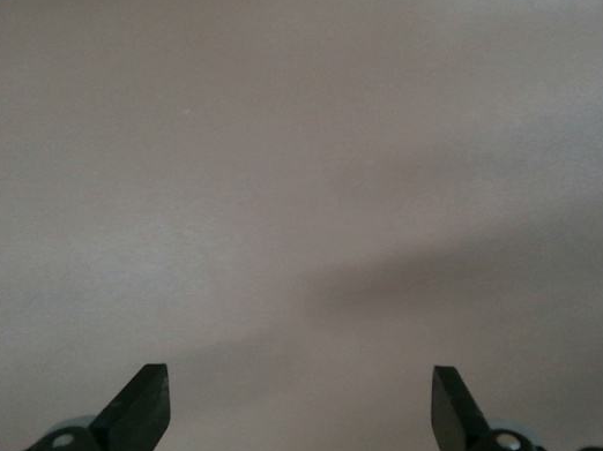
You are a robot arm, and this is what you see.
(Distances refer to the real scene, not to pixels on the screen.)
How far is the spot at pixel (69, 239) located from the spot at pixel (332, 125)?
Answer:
19.9 centimetres
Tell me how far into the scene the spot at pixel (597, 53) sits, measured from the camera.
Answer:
28.9 centimetres
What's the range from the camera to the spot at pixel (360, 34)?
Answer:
30.1 centimetres
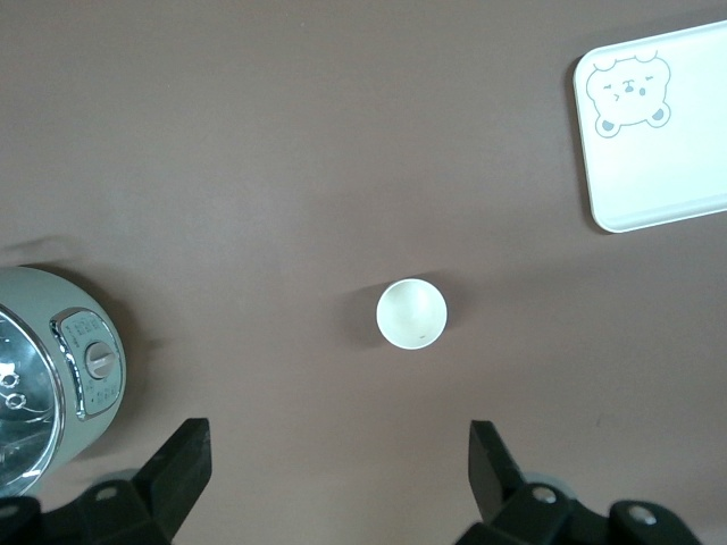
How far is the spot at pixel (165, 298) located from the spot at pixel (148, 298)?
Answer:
2.2 centimetres
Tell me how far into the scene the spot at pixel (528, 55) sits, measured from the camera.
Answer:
52.4 centimetres
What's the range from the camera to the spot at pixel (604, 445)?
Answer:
58.8 centimetres
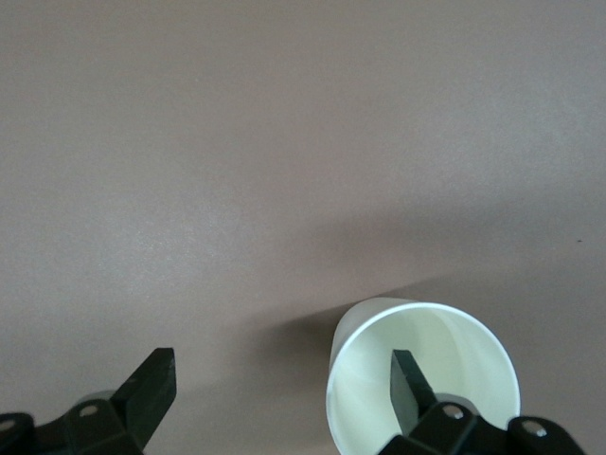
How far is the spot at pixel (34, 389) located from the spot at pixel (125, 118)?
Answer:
17.5 centimetres
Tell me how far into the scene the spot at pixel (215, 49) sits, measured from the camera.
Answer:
22.8 centimetres
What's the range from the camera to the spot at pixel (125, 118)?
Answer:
22.7 centimetres
